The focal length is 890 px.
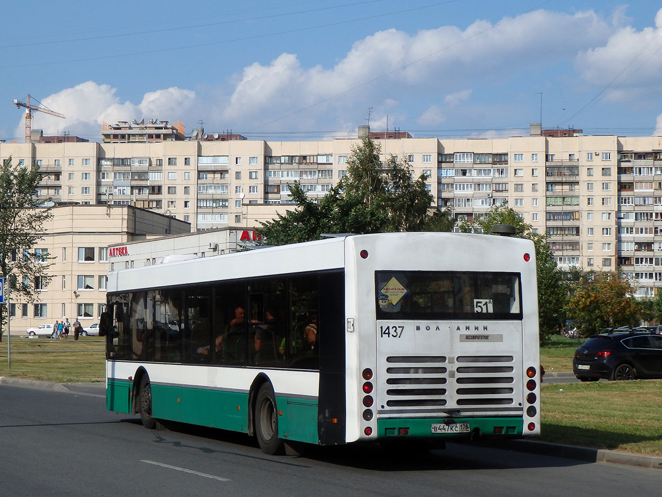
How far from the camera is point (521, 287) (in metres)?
10.6

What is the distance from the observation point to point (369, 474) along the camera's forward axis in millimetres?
9962

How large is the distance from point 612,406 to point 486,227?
163 ft

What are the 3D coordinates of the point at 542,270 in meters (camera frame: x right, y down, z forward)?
(13.24, 1.37, 56.05)

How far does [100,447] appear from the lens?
39.6 feet

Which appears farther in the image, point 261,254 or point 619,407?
point 619,407

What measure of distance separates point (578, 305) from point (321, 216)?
18.2 m

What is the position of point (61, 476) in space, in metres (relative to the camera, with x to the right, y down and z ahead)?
(-2.82, 2.40, 9.38)

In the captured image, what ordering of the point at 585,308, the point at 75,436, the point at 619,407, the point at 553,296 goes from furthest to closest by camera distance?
the point at 553,296
the point at 585,308
the point at 619,407
the point at 75,436

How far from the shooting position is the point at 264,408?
37.8 ft

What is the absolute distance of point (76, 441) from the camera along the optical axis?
12705 millimetres

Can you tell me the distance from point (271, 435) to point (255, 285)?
6.46 ft

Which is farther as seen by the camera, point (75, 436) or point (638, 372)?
point (638, 372)

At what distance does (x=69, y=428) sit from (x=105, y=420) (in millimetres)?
1891

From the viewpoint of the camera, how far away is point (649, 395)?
64.8 ft

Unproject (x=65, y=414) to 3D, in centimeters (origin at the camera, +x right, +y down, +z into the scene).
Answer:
(-502, 314, 1688)

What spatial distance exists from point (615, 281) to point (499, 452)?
3858 centimetres

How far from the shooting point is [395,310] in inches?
393

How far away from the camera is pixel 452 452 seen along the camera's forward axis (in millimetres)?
12206

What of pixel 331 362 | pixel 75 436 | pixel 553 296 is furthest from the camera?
pixel 553 296

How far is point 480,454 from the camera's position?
12.0 m

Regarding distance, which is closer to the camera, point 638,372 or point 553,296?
point 638,372

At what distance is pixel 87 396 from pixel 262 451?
38.9 ft
